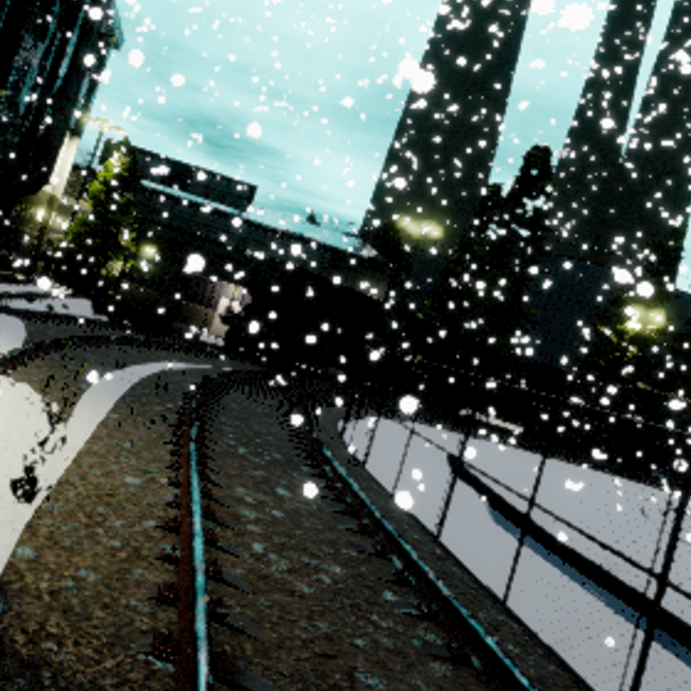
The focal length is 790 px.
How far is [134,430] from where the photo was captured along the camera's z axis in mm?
10026

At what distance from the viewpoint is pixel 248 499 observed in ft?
27.8

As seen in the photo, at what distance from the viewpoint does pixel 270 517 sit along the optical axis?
8.12 m

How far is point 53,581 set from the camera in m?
4.73

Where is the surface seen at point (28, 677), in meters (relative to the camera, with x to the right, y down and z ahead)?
(-1.45, 1.48, 3.62)

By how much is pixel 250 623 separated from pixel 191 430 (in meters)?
5.00

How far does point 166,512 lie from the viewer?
6.79 m

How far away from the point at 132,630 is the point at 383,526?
4671mm

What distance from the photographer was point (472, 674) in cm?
594

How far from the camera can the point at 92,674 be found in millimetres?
3796

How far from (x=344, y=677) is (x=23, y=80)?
3164cm

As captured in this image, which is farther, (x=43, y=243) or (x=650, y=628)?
(x=43, y=243)

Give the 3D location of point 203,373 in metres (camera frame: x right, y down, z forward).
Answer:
(-3.80, 0.70, 20.60)

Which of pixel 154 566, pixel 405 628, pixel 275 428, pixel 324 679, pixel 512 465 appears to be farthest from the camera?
pixel 512 465

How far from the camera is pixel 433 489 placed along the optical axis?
613 inches

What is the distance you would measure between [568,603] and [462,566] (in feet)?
4.70

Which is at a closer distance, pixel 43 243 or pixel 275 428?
pixel 275 428

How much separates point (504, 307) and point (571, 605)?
50.5 metres

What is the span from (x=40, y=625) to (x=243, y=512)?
3.78 m

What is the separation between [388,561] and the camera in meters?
8.14

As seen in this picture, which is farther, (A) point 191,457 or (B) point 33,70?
(B) point 33,70

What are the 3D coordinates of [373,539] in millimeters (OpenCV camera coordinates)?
(181, 1936, 8839)

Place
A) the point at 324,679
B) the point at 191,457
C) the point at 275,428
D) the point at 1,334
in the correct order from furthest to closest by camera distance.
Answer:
the point at 275,428
the point at 1,334
the point at 191,457
the point at 324,679
